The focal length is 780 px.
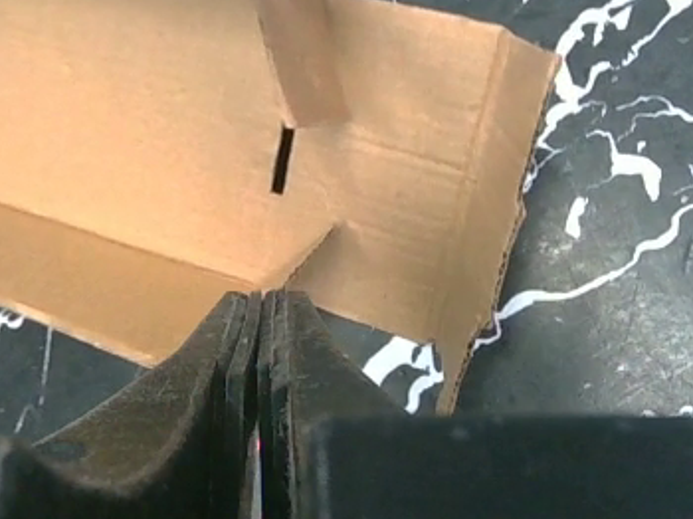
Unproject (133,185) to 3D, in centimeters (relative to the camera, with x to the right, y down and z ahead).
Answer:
(-6.7, -2.3, 23.9)

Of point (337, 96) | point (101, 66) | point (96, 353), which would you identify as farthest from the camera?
point (96, 353)

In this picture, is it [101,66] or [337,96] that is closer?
[337,96]

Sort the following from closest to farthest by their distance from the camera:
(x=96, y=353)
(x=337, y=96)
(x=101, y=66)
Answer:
1. (x=337, y=96)
2. (x=101, y=66)
3. (x=96, y=353)

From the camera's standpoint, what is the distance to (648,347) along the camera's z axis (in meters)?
0.210

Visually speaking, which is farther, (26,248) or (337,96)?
(26,248)

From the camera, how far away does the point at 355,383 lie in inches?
3.90

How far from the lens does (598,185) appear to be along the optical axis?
21.7cm

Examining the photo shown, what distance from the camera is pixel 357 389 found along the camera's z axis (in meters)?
0.096

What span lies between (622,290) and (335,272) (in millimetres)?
78

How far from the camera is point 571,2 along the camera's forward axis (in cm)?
22.4

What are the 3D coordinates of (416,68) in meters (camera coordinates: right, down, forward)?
(0.018, -0.050, 0.203)

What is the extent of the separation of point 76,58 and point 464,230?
129 millimetres

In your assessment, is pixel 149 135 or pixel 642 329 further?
pixel 149 135

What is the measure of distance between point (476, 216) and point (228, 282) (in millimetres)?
78

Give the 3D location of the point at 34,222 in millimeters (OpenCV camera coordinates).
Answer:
(-102, -12, 248)

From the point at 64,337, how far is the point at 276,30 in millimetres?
135

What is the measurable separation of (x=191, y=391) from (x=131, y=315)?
0.123 m

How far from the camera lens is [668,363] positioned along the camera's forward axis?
0.209 metres

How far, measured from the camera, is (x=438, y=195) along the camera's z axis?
21.1 cm

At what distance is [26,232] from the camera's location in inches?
9.56

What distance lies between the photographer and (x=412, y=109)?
20.7 cm

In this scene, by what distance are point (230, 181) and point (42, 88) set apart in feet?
0.227
